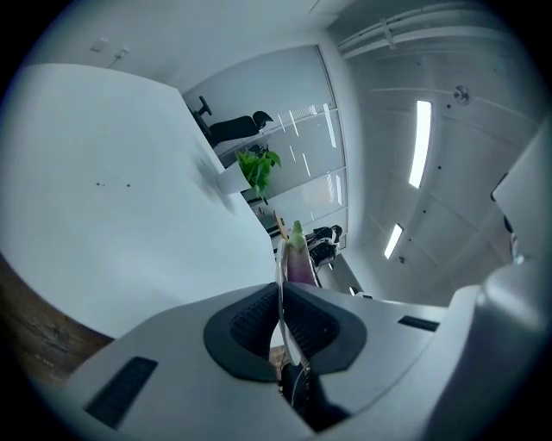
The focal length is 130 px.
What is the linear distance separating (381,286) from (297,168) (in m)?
4.184

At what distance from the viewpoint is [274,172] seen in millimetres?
2232

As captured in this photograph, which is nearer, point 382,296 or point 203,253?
point 203,253

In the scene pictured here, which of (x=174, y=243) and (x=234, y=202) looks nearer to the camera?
(x=174, y=243)

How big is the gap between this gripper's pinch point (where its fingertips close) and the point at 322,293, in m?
0.036

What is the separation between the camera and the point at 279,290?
3.92 inches

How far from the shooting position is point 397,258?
2.579 metres

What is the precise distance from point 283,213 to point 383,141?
2628 mm

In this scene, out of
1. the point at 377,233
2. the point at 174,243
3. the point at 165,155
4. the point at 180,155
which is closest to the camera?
the point at 174,243

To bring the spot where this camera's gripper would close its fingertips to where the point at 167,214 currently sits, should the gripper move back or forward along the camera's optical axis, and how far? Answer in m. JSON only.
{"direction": "forward", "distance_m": 0.067}

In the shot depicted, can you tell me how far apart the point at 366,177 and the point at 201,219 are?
3421 mm

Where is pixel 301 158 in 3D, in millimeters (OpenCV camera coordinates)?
(420, -1087, 2163)

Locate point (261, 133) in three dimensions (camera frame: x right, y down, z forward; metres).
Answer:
(-0.244, -1.342, 1.778)

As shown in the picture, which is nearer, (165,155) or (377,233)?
(165,155)

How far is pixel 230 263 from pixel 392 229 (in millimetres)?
3912

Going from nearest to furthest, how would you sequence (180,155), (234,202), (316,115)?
(180,155), (234,202), (316,115)

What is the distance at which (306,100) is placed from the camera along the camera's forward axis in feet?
5.109

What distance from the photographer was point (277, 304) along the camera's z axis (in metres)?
0.097

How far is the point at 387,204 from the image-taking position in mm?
2711

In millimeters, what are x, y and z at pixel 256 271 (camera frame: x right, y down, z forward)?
(-72, 178, 428)

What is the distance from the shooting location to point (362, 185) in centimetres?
278.6

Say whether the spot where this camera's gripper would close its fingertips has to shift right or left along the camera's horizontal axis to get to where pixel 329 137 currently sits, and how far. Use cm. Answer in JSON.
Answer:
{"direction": "right", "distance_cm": 91.4}

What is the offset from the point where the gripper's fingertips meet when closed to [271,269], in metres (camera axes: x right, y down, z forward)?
(-0.039, 0.181, 0.489)

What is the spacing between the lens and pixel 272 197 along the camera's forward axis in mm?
2527

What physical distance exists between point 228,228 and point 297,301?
1.078 ft

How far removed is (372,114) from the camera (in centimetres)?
169.7

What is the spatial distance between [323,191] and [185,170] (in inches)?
108.67
